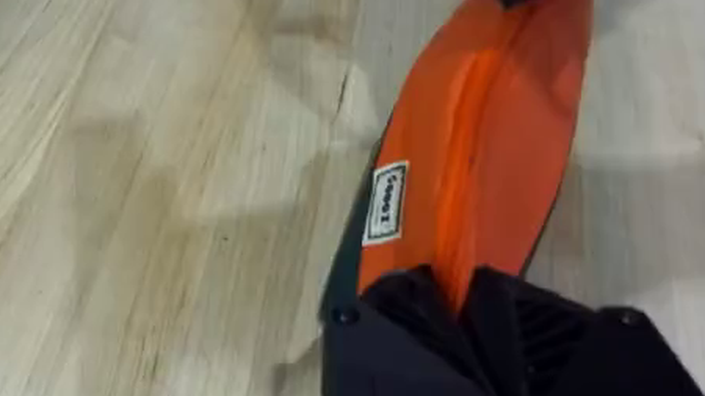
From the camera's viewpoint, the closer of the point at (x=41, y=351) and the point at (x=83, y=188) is the point at (x=41, y=351).
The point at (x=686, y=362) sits 27.7 centimeters from the camera.
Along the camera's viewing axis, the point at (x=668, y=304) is 29.1 centimeters out.
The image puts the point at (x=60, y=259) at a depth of 24.8 centimeters.
